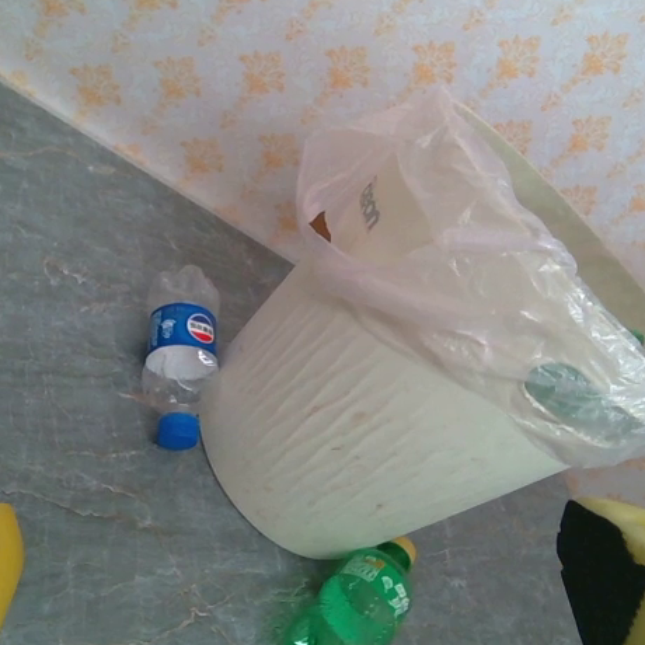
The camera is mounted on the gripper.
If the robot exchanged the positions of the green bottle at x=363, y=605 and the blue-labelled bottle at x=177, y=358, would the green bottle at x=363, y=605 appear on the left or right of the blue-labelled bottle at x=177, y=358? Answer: left
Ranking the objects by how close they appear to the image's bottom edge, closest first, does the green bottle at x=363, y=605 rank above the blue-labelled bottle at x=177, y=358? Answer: yes
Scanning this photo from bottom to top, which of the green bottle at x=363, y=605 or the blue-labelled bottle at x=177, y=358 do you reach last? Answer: the blue-labelled bottle
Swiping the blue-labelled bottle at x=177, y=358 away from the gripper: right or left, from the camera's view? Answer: left
